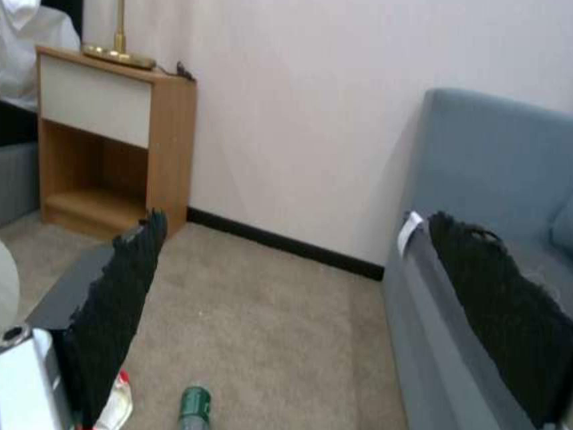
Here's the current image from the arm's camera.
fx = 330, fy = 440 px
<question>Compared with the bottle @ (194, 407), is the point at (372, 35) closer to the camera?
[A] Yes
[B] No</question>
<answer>B</answer>
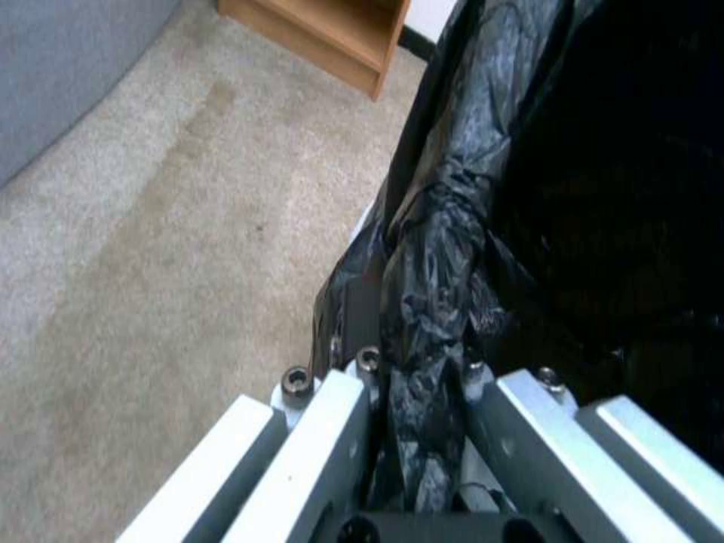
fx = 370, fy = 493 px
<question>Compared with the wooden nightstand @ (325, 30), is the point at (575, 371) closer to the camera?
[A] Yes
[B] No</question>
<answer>A</answer>
